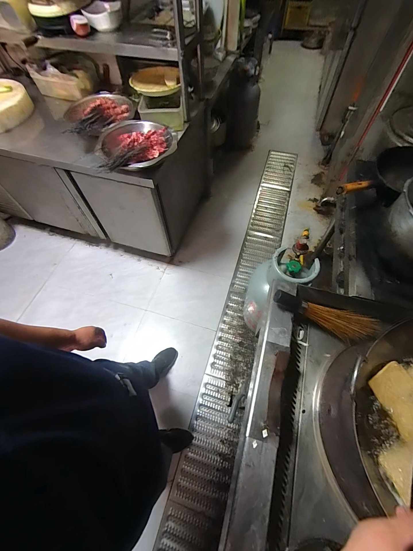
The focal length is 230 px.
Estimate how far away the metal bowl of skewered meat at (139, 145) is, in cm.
106.1
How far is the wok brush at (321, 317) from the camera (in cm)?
68.7
